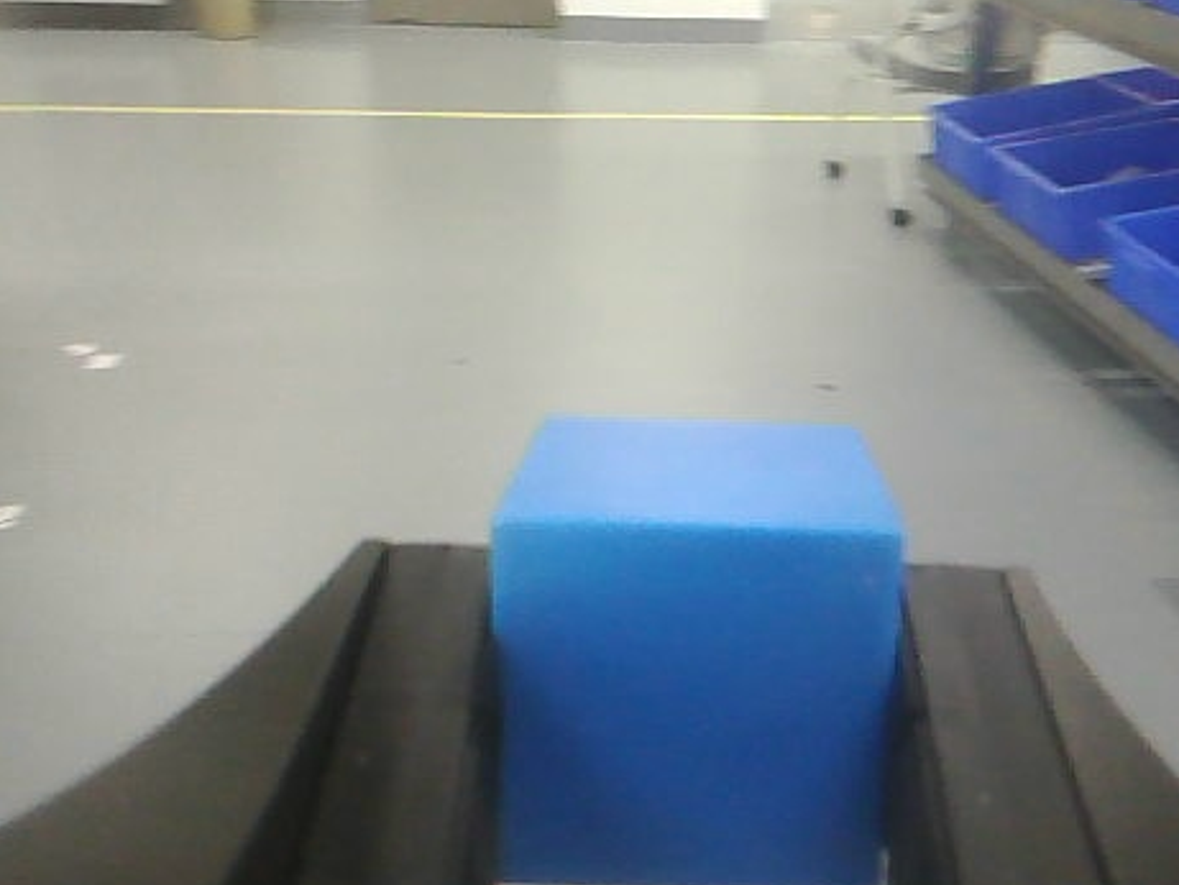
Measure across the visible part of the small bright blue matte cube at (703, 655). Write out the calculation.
Physical span ≈ 3.5 cm
Edges: (496, 647), (897, 663)
Span in pixels = √((897 − 496)² + (663 − 647)²) = 401 px
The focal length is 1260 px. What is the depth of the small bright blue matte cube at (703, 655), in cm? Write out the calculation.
Depth = focal length × physical span / span in pixels = 1260 × 3.5 / 401 = 11.0 cm
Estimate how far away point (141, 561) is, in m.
1.822
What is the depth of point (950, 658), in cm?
10.4
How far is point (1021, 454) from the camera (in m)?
2.209
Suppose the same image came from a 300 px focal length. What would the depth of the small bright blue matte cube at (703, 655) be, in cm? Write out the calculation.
Depth = focal length × physical span / span in pixels = 300 × 3.5 / 401 = 2.6 cm
